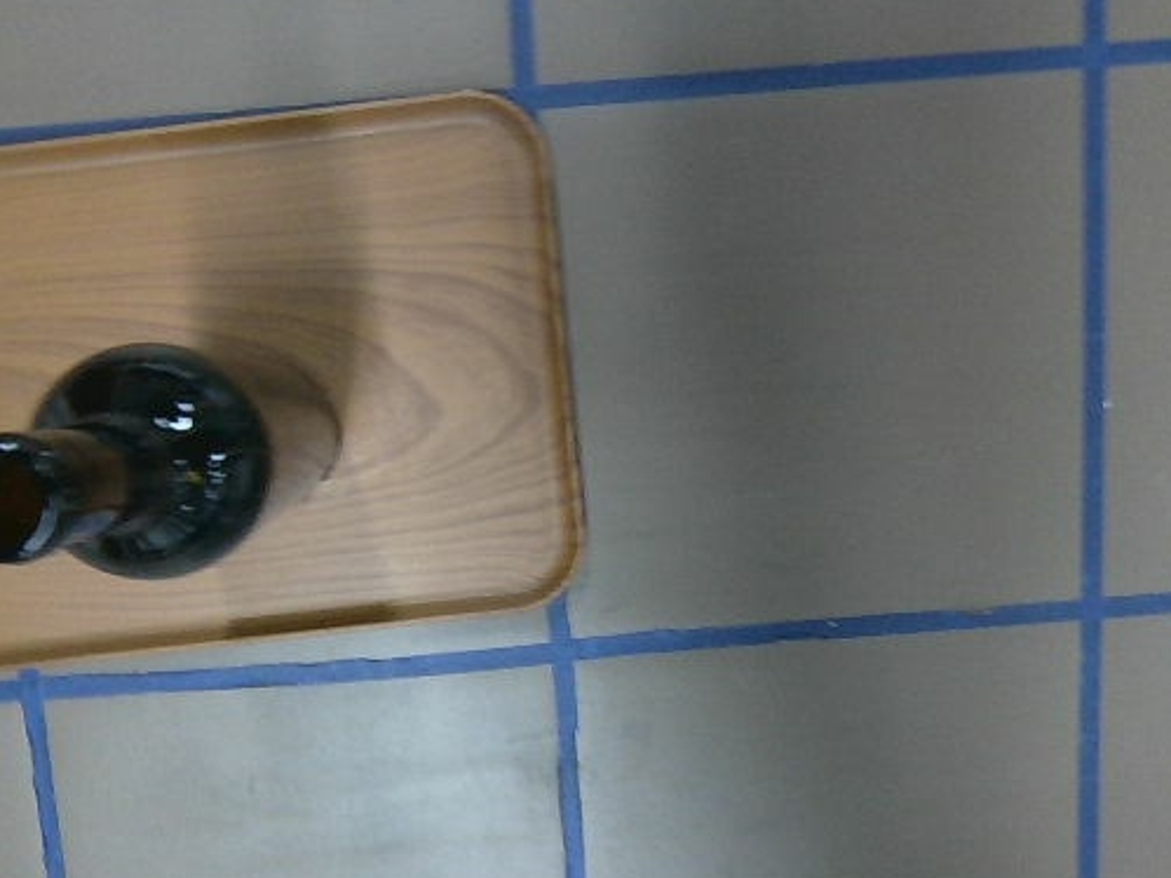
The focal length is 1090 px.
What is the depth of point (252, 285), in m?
0.47
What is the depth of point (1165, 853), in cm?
51.3
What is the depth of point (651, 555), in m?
0.49
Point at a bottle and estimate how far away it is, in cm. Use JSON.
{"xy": [139, 470], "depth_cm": 27.9}
